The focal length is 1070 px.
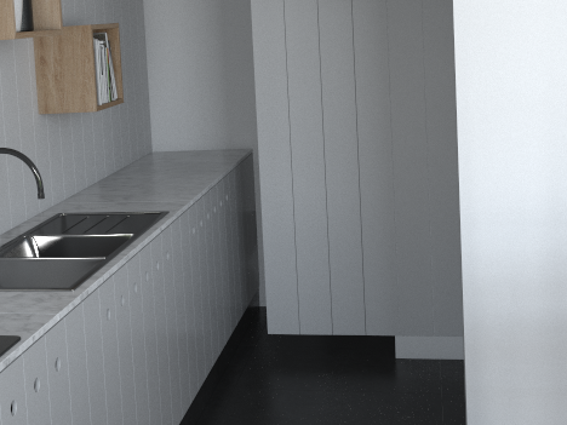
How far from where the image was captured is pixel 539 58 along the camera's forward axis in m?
3.62

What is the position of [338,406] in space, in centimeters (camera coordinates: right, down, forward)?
(22, 79, 454)

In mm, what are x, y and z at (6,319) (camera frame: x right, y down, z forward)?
(-705, 275, 2703)

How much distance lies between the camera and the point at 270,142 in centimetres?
501

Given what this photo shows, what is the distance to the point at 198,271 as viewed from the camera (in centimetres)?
444

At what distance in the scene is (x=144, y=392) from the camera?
3.58 metres

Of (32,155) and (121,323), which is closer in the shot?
(121,323)

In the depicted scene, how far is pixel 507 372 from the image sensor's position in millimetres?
3831

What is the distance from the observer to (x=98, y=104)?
13.9 ft

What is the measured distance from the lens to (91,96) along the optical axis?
4138 millimetres

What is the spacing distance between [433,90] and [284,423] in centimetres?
161

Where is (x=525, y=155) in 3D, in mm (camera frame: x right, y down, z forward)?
(794, -194, 3683)

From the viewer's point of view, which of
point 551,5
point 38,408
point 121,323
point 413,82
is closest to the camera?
point 38,408

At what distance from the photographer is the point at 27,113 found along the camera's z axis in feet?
13.3

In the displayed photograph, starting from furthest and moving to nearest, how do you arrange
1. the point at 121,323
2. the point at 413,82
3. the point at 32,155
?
the point at 413,82, the point at 32,155, the point at 121,323

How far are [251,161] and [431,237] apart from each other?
1.26 meters

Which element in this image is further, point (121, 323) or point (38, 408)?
point (121, 323)

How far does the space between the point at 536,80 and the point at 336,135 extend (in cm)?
145

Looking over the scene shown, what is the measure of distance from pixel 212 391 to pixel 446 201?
135 cm

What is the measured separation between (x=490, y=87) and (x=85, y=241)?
58.1 inches

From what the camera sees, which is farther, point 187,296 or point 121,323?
point 187,296

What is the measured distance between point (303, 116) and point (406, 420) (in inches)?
56.6

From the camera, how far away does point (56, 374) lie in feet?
8.92
